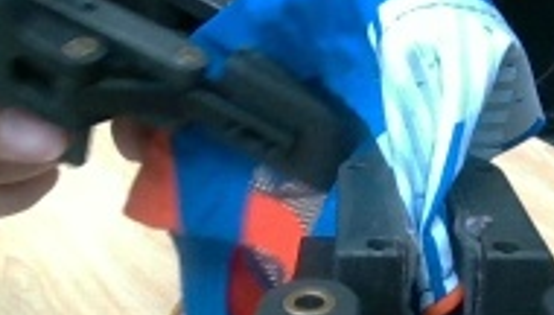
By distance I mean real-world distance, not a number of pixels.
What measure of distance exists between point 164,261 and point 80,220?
0.311ft

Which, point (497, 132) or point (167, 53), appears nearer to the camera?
point (497, 132)

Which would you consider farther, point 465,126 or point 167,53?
point 167,53

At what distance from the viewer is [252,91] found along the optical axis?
143mm

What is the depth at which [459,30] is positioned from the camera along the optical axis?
0.341 ft

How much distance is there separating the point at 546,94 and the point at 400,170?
68.79 inches

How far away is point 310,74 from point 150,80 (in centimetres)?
3.5

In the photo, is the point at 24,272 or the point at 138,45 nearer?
the point at 138,45

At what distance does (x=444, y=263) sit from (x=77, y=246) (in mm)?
473

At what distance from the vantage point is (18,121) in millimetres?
158

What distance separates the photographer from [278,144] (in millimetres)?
150

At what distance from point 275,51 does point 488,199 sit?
69 millimetres

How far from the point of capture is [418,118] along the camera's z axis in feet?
0.337

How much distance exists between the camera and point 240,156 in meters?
0.161

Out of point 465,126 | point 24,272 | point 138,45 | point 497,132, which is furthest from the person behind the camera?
point 24,272

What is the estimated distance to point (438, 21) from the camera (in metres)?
0.105

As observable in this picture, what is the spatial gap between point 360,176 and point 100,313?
39.4 centimetres

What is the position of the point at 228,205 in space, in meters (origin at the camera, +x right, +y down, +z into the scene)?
(-0.012, 0.013, 0.166)

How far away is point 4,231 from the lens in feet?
1.780

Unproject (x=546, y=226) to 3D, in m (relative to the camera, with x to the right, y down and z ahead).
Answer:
(0.230, 0.058, 0.515)

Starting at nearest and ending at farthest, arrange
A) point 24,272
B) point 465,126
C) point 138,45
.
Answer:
1. point 465,126
2. point 138,45
3. point 24,272

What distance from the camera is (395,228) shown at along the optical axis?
0.082 meters

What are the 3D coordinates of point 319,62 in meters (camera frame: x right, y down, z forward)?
(0.010, -0.020, 0.138)
